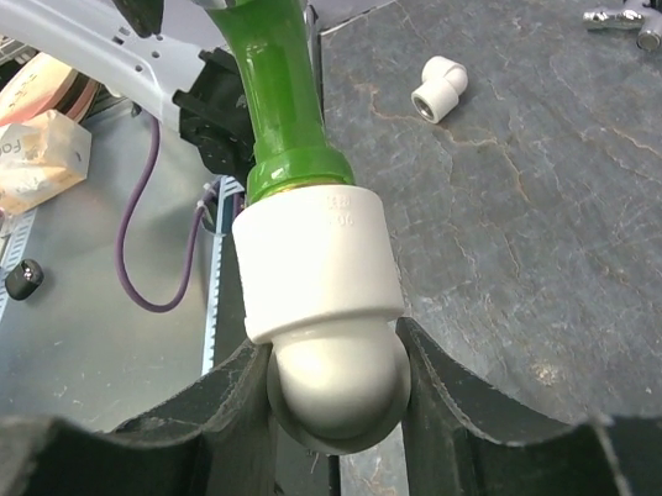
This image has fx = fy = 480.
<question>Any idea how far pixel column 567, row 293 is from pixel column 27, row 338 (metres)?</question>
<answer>0.600 metres.</answer>
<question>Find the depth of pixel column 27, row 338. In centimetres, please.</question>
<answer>59.2 centimetres.</answer>
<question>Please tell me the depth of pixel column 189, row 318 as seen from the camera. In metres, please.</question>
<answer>0.495 metres.</answer>
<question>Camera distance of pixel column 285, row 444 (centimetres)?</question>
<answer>38.1 centimetres.</answer>
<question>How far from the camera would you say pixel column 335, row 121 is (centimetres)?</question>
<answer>55.0 centimetres.</answer>
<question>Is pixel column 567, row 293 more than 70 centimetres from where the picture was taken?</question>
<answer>Nope.</answer>
